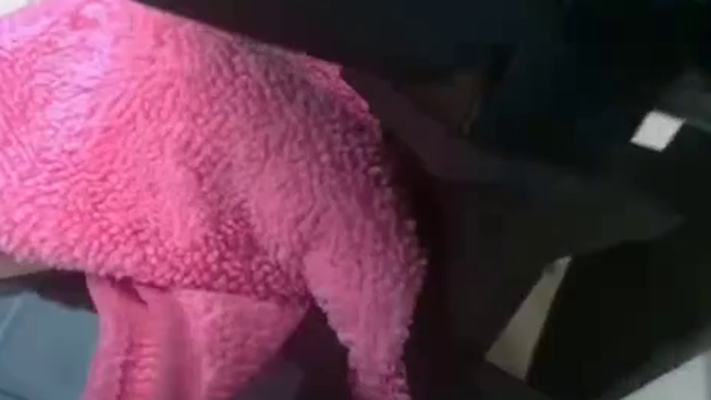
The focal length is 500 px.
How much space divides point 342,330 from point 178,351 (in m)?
0.038

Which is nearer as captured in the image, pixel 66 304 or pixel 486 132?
pixel 486 132

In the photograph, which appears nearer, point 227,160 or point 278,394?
point 278,394

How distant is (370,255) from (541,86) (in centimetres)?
4.0

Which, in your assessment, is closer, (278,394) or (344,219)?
(278,394)

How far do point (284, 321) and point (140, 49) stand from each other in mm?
65

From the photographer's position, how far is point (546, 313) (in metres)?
0.129

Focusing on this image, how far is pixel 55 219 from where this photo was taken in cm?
9.6

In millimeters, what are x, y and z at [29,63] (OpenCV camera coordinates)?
(-72, -30, 104)

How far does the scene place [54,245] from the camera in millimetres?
95

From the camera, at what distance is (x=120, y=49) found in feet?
0.343

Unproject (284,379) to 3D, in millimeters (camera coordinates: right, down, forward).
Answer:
(-9, 24, 64)

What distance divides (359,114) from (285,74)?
17 millimetres

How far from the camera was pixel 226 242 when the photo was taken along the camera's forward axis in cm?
9.8

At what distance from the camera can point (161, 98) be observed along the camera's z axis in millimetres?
101

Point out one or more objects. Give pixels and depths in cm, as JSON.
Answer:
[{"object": "cloth", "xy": [169, 160], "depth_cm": 10.0}]

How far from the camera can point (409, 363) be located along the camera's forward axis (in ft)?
0.241

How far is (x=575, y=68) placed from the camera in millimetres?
69
